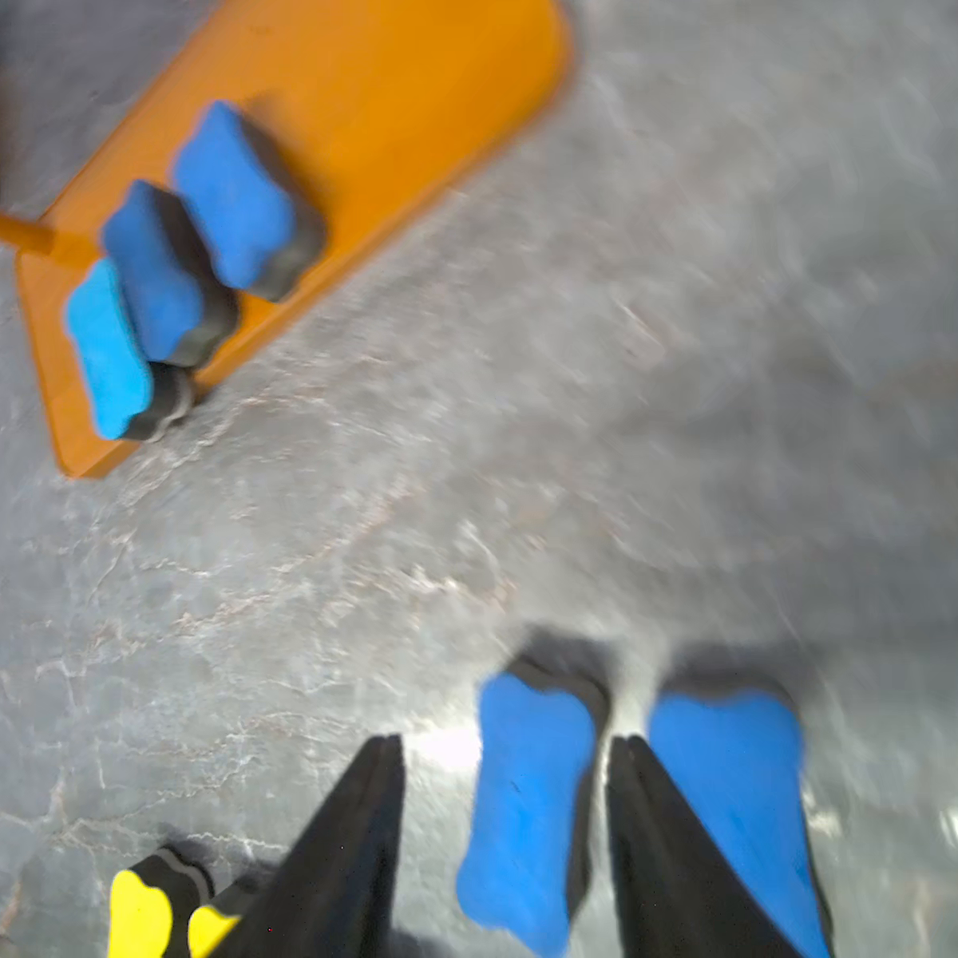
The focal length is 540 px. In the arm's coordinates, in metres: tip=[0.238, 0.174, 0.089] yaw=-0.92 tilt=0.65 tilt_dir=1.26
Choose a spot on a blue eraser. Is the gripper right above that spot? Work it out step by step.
Blue eraser: pixel (526, 813)
Spot straight below the gripper: (605, 655)
Error right in the picture ≈ -0.019 m
Error up in the picture ≈ -0.040 m
Picture right, in the arm's axes = (cos(yaw), sin(yaw)) = (cos(-0.92), sin(-0.92)) = (0.606, -0.796)
Picture up, in the arm's axes = (-sin(yaw), cos(yaw)) = (0.796, 0.606)
Move = error right × picture right + error up × picture up = -0.019 × (0.606, -0.796) + (-0.040) × (0.796, 0.606) = (-0.043, -0.009) m
New position = tip + move = (0.238, 0.174) + (-0.043, -0.009) = (0.195, 0.165) m
Distance to move = √((-0.043)² + (-0.009)²) = 0.044 m
Lined up (within 0.02 m)? 0.044 ≥ 0.02, so no
